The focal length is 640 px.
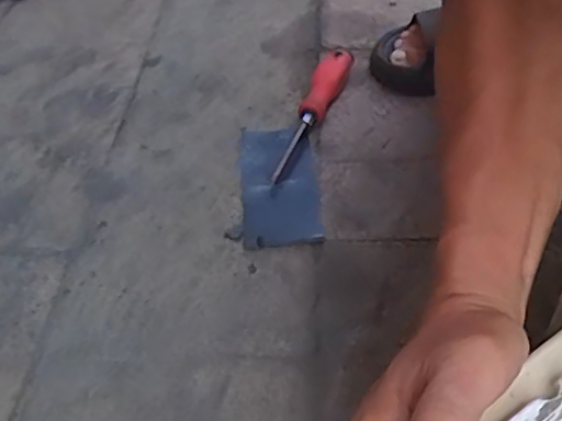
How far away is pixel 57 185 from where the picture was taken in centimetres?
58.7

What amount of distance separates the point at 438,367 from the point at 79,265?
0.364m

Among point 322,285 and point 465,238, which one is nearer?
point 465,238

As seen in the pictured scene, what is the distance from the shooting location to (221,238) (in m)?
0.537

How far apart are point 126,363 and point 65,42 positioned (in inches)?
18.08

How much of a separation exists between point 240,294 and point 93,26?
0.453 m

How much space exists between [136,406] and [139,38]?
0.476 m

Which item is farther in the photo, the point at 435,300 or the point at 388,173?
the point at 388,173

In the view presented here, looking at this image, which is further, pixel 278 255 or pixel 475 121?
pixel 278 255

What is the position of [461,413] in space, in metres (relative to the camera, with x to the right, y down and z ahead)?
(0.063, 0.070, 0.218)

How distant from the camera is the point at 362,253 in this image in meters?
0.518

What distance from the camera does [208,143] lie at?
0.624 m

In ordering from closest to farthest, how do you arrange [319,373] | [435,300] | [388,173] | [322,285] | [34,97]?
[435,300], [319,373], [322,285], [388,173], [34,97]

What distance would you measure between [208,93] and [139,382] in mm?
343

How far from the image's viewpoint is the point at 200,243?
534 millimetres

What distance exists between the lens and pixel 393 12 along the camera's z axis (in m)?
0.798

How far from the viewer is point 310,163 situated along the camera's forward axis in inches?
23.49

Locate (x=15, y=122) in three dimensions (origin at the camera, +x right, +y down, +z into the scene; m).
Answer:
(-0.262, -0.088, 0.646)

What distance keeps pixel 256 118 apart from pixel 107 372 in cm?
30.0

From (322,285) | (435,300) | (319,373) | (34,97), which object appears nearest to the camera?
(435,300)

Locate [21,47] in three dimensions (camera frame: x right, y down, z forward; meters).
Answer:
(-0.301, -0.190, 0.756)

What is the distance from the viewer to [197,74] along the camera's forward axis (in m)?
0.715

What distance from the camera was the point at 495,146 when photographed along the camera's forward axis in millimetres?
307
